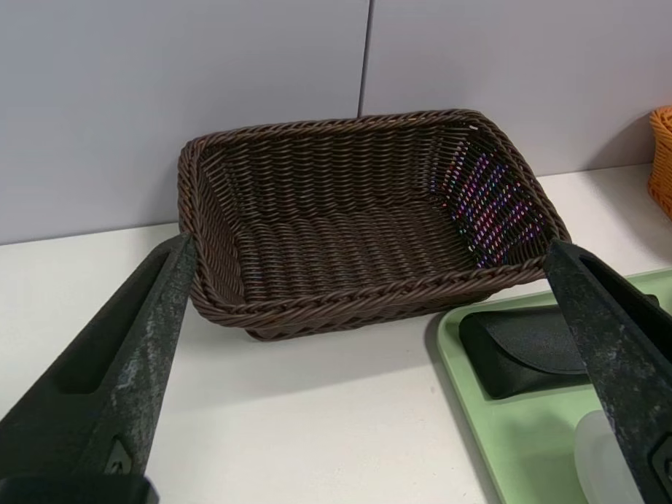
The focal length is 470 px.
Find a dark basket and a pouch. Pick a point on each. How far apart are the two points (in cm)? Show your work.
Dark basket: pixel (333, 307), depth: about 32.4 cm
Pouch: pixel (522, 349), depth: about 37.8 cm
Gap in the image plane: about 15.8 cm
Depth gap = 37.8 - 32.4 = 5.4 cm
Distance = sqrt(gap in the image plane^2 + depth gap^2) = sqrt(15.8^2 + 5.4^2) = 16.7 cm
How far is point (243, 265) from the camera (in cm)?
44.8
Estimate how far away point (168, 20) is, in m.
0.341
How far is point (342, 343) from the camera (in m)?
0.415
